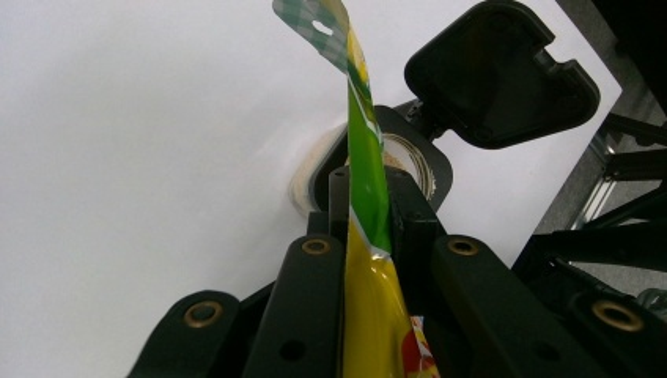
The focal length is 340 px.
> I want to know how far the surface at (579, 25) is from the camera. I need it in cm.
119.4 centimeters
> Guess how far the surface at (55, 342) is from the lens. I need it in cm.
21.5 centimeters
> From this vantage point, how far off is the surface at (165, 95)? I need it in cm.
23.5 centimeters
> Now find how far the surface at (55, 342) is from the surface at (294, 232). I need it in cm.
16.7 centimeters
